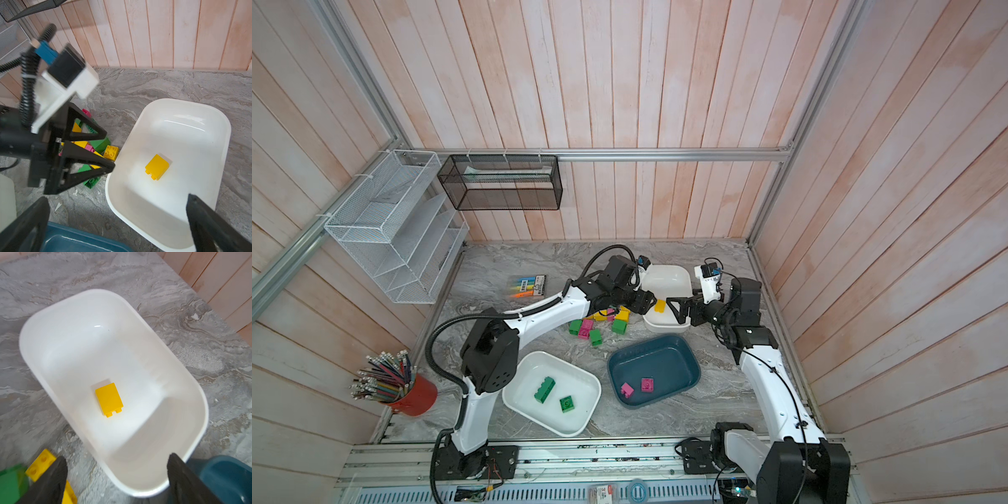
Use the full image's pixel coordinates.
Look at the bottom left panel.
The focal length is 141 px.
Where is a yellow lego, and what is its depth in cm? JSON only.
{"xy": [109, 399], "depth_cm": 21.3}
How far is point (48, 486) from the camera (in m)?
0.07
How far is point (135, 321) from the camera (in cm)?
22.0
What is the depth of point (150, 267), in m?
0.36
